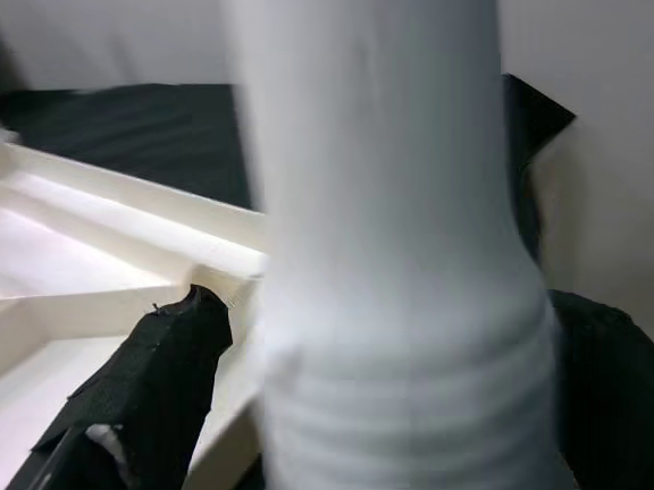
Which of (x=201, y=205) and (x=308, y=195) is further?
(x=201, y=205)

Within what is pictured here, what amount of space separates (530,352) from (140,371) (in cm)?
5.8

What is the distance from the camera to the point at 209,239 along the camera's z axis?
31.4cm

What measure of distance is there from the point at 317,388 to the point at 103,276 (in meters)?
0.286

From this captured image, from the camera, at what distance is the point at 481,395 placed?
61 millimetres

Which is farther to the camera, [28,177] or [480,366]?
[28,177]

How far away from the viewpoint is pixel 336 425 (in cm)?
6.3

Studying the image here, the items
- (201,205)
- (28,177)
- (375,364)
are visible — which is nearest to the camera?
(375,364)

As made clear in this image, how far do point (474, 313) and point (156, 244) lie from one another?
0.282 meters

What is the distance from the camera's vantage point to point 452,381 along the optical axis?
0.194ft

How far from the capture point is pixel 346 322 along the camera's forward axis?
61mm

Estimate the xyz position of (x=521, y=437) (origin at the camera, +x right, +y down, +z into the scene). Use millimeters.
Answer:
(29, 29, 67)

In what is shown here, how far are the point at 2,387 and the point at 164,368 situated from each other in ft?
0.802

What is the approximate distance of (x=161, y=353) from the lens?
0.071 meters

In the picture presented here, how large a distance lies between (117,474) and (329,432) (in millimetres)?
29

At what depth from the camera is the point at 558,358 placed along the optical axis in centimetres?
7.5

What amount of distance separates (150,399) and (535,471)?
5.9 centimetres

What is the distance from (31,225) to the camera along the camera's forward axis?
1.263 feet

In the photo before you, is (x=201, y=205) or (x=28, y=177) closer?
(x=201, y=205)

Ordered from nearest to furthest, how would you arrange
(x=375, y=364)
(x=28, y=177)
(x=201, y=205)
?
1. (x=375, y=364)
2. (x=201, y=205)
3. (x=28, y=177)

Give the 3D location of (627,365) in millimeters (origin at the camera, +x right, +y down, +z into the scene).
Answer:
(43, 17, 65)

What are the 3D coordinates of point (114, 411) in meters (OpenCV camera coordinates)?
(-0.028, 0.022, 0.060)

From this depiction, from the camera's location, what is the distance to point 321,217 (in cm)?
6.2
